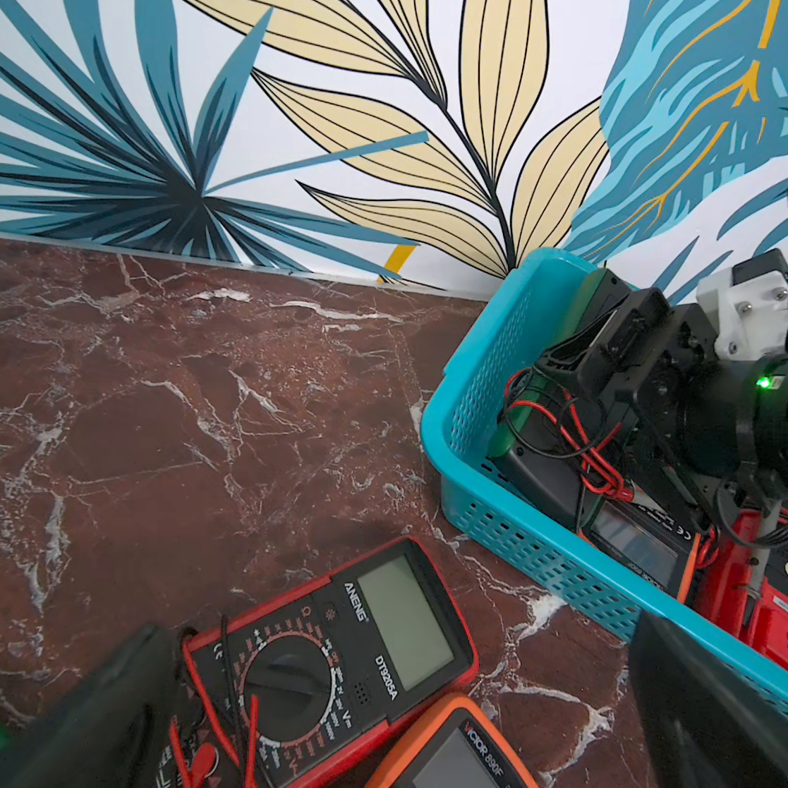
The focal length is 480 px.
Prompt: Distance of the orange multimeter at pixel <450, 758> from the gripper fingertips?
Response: 0.192 m

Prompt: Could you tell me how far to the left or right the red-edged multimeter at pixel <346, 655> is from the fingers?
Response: left: 0.032 m

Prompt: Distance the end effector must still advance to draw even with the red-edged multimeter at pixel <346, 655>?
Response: 0.104 m

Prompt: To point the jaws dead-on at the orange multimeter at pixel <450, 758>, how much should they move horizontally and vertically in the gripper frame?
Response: right: 0.023 m, down: 0.179 m

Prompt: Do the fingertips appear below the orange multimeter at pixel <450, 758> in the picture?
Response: no

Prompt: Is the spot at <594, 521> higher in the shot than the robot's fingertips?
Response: yes

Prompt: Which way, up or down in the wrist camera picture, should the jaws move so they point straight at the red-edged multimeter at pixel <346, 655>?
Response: down

